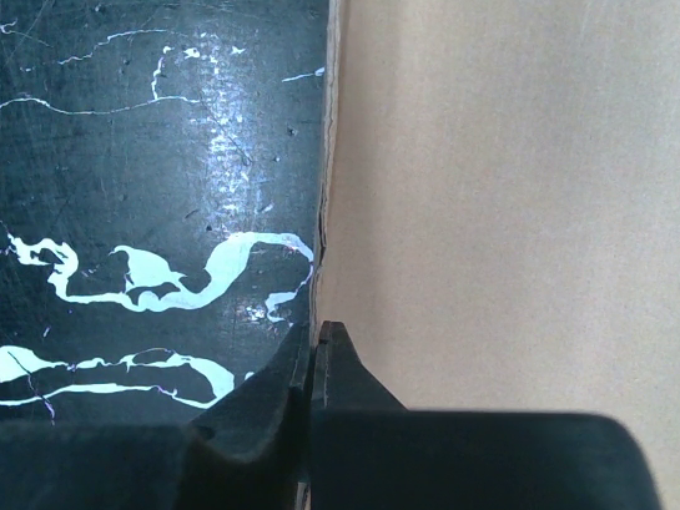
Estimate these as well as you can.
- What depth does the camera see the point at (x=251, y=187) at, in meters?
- Approximately 0.170 meters.
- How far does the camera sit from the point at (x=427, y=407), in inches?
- 7.3 inches from the camera.
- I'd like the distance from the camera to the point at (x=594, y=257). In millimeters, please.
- I'd say 171 millimeters.
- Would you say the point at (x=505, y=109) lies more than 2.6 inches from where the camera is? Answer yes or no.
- Yes
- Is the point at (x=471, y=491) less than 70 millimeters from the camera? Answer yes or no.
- Yes
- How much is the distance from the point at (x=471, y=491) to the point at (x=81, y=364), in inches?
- Roughly 7.4 inches in a straight line.
